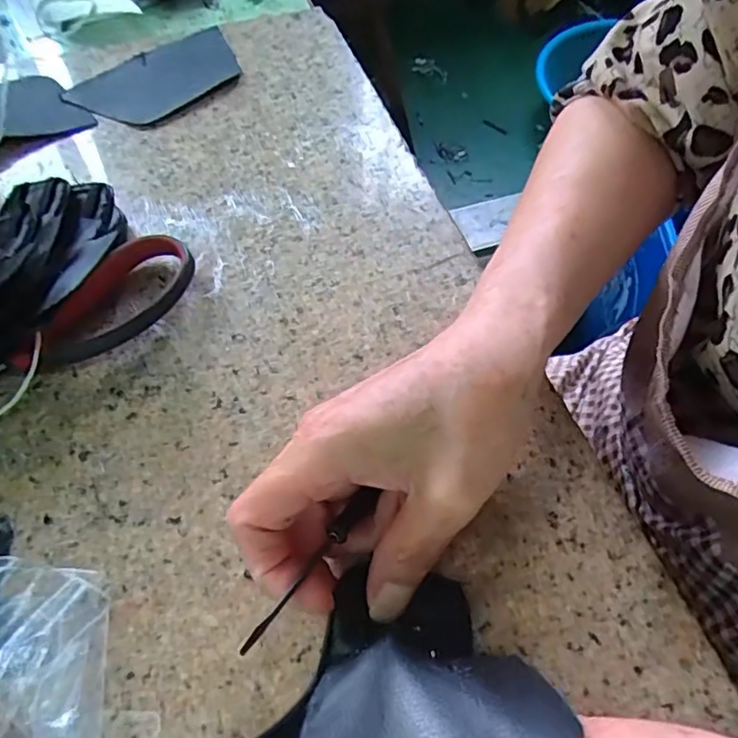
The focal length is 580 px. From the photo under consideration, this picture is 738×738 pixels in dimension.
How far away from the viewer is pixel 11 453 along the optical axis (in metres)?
0.24

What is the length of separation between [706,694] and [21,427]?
28.5cm

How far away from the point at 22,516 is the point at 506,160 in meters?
1.51

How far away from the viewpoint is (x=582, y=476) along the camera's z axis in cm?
24.2

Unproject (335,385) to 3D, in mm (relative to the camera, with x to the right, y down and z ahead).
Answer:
(-15, 7, 264)

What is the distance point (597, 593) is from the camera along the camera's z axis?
0.22 m

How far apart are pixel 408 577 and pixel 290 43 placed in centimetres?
36.6

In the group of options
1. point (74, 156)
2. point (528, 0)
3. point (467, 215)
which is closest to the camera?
point (74, 156)

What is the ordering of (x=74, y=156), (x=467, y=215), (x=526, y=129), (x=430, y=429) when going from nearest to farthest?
(x=430, y=429), (x=74, y=156), (x=467, y=215), (x=526, y=129)

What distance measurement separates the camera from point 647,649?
20.8cm

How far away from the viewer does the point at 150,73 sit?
383 mm

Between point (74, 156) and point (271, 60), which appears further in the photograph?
point (271, 60)

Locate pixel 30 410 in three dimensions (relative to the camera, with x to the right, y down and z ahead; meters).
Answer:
(-0.149, 0.018, 0.255)

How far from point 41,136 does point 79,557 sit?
259 mm

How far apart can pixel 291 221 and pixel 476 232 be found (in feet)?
2.52

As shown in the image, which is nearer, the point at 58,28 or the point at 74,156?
the point at 74,156

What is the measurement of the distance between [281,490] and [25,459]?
0.437 ft

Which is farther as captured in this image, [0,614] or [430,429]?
[0,614]

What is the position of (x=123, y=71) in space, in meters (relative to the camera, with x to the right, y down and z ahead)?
(-0.164, -0.198, 0.387)

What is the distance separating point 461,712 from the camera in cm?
15.7

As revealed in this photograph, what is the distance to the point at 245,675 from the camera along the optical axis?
20.3 cm

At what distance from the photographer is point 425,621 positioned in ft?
0.66

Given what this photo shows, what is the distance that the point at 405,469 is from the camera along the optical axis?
0.18 metres
